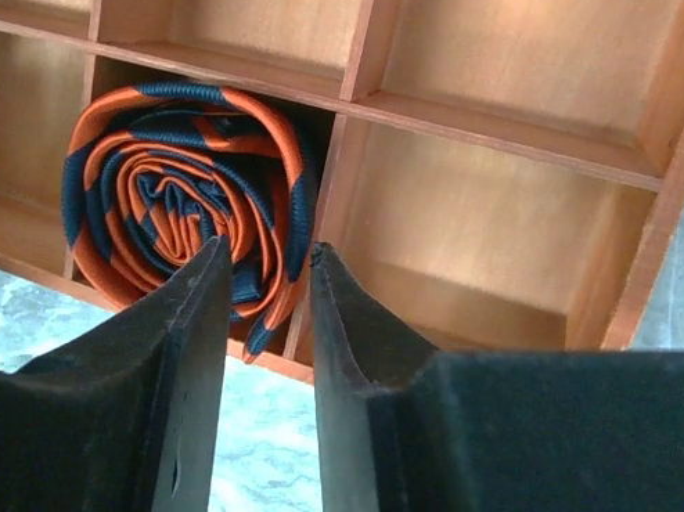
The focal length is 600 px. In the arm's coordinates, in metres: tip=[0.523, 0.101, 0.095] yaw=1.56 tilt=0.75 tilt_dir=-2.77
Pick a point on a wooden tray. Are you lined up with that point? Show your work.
Wooden tray: pixel (486, 6)
Spot straight below the gripper: (304, 224)
Error right in the picture ≈ 0.046 m
Error up in the picture ≈ 0.065 m
Picture right, in the arm's axes = (cos(yaw), sin(yaw)) = (cos(1.56), sin(1.56)) = (0.011, 1.000)
Picture up, in the arm's axes = (-sin(yaw), cos(yaw)) = (-1.000, 0.011)
Move = error right * picture right + error up * picture up = 0.046 * (0.011, 1.000) + 0.065 * (-1.000, 0.011) = (-0.064, 0.047) m
Goal = tip + move = (0.523, 0.101) + (-0.064, 0.047) = (0.459, 0.148) m
Distance to move = sqrt((-0.064)^2 + 0.047^2) = 0.079 m
Lined up (within 0.02 m)? 0.079 >= 0.02, so no
